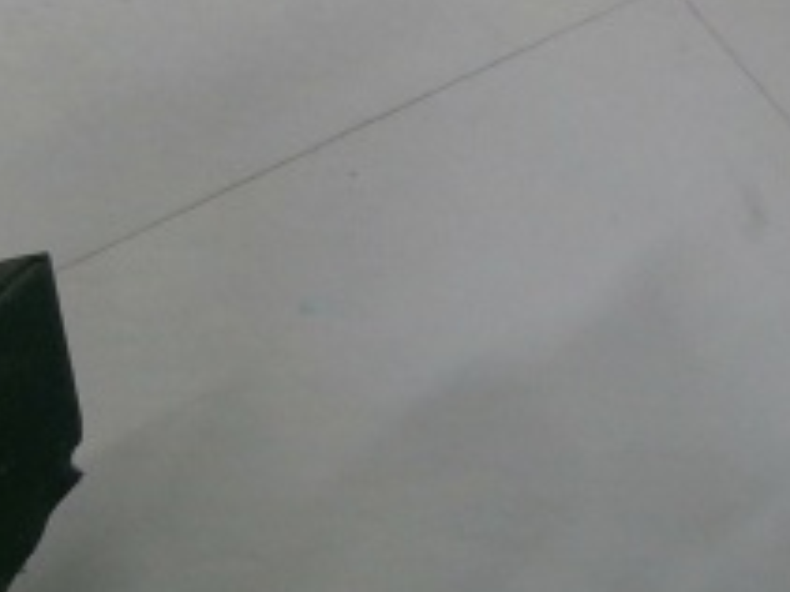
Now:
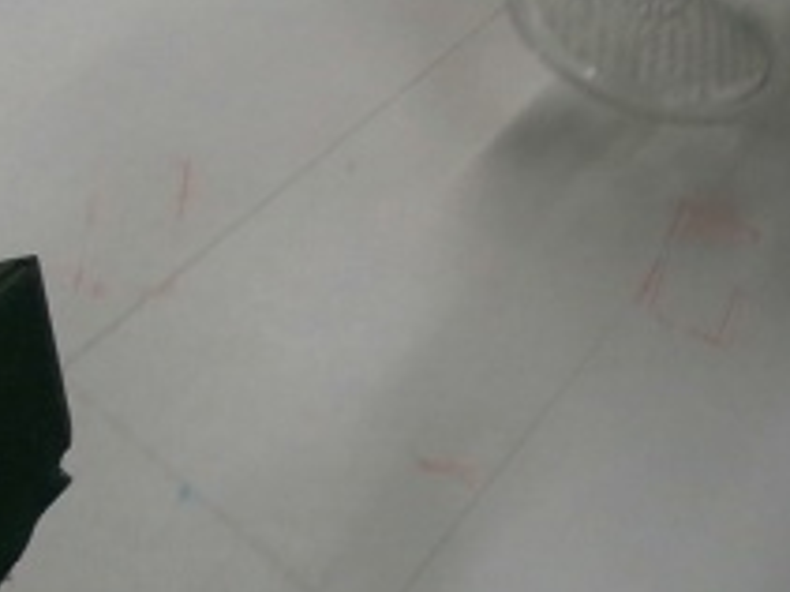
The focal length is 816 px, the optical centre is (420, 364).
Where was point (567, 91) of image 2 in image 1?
out of view
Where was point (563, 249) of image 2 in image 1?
out of view
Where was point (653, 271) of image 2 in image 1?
out of view
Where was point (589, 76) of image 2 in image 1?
out of view
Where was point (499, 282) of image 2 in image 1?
out of view
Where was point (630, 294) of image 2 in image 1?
out of view
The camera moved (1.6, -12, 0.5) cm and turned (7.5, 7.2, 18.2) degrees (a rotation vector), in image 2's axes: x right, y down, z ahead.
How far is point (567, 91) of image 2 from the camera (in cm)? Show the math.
Match in image 1: out of view, so can't triangulate
Depth by eye ~ 25.2 cm
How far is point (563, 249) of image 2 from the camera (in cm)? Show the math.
Match in image 1: out of view, so can't triangulate
Depth by eye ~ 22.2 cm
